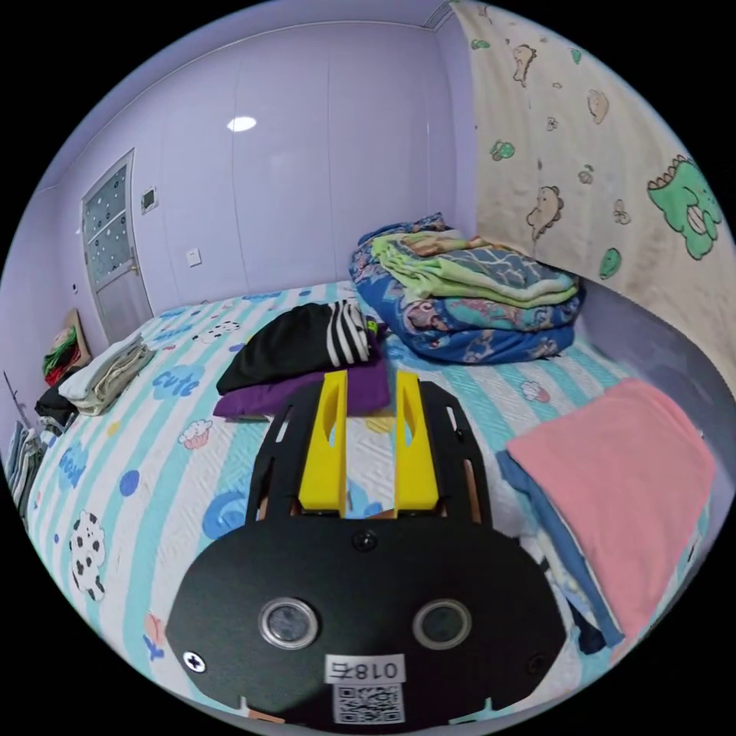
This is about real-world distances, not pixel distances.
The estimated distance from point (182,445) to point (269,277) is 116.1 centimetres.
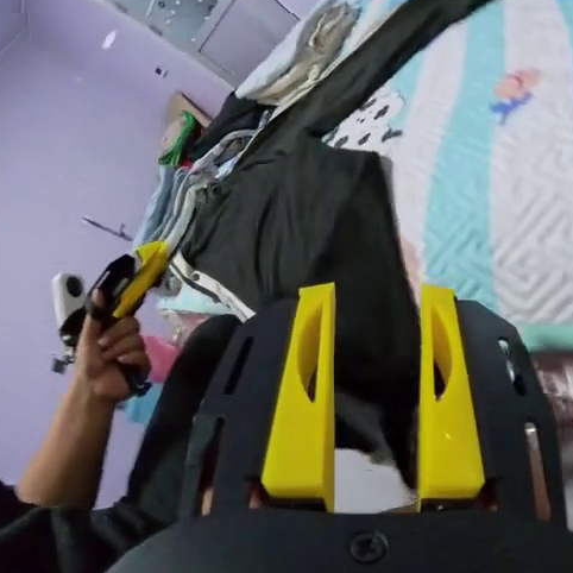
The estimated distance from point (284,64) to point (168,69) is 227.5 centimetres.
